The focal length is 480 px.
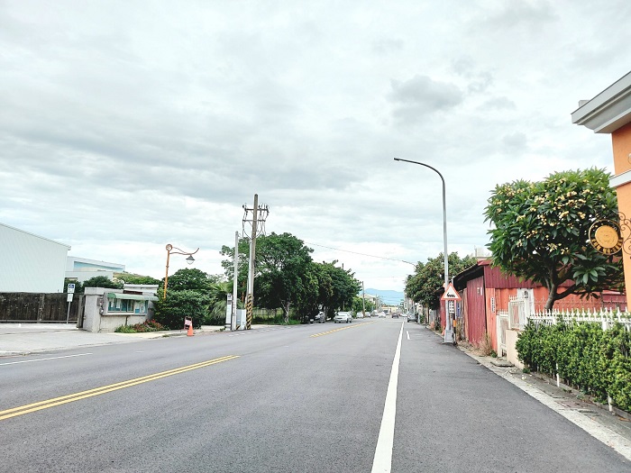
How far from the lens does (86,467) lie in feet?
15.1

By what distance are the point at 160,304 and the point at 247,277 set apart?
1707cm

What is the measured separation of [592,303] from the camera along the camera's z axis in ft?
55.7

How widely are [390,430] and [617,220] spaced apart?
25.7ft

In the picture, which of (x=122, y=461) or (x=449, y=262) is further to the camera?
(x=449, y=262)

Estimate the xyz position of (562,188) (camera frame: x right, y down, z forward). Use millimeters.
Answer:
(5816, -1123, 11367)

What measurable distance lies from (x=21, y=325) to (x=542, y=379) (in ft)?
108

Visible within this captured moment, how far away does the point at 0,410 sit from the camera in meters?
6.87

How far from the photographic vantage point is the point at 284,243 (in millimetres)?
51344

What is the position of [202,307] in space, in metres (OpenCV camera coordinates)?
(-8.27, 5.20, 35.34)

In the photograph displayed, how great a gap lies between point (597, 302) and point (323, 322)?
51.1 metres

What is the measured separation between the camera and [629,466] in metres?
4.95

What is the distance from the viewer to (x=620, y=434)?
618 cm

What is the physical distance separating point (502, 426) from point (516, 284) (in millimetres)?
13324

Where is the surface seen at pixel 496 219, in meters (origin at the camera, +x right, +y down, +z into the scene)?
(4.95, -0.47, 13.23)

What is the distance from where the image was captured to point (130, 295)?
30.4 meters

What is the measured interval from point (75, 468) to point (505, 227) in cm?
1080

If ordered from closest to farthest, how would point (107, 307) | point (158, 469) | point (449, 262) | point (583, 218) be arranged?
point (158, 469) < point (583, 218) < point (107, 307) < point (449, 262)

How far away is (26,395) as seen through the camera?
811 cm

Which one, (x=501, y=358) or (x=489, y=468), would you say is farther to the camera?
(x=501, y=358)

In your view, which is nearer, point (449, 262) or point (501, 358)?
point (501, 358)

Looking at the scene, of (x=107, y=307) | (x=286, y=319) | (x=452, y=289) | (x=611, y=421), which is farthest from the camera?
(x=286, y=319)

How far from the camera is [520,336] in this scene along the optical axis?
12438 mm
